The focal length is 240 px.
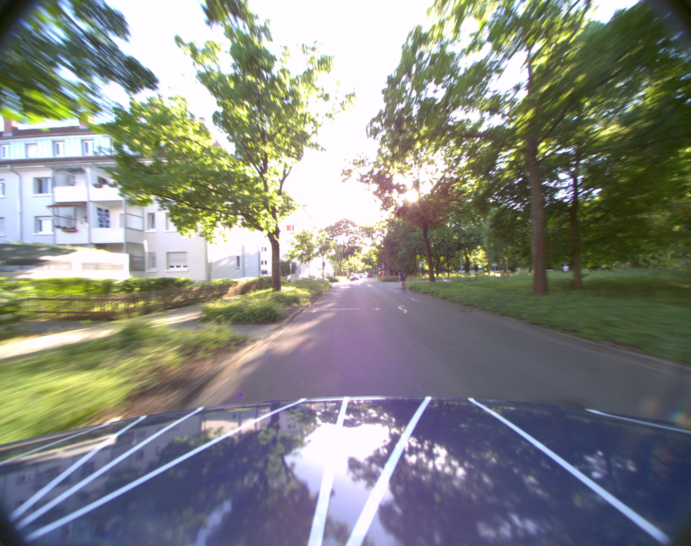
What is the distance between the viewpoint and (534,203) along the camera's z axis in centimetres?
817

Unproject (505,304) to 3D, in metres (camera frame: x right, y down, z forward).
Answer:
(5.62, 1.01, 8.62)

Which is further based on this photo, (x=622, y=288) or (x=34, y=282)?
(x=622, y=288)

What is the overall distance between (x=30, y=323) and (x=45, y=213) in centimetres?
2190

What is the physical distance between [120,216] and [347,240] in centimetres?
4499

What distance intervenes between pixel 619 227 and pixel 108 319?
20925mm

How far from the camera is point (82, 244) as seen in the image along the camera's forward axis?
17582 mm

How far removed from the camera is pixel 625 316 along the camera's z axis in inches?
215

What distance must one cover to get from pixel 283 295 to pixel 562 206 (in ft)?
48.5

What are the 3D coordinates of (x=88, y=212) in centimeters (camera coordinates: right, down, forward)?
(-2020, -496, 1900)

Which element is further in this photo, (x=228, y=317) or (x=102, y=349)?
(x=228, y=317)

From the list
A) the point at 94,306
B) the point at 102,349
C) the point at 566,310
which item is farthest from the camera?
the point at 94,306

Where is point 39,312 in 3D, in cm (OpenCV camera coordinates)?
(-995, 118, 787)

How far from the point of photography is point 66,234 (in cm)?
1764

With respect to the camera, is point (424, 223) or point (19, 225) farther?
point (19, 225)

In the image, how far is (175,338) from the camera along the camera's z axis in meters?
5.51

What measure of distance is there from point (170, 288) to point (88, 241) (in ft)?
44.3

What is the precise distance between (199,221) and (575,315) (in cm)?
1482

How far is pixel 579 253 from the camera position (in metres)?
15.3

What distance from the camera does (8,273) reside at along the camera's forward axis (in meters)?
8.05

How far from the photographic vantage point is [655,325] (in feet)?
16.1

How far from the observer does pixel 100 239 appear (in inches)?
688

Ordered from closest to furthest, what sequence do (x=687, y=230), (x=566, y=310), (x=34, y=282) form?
(x=566, y=310) < (x=34, y=282) < (x=687, y=230)
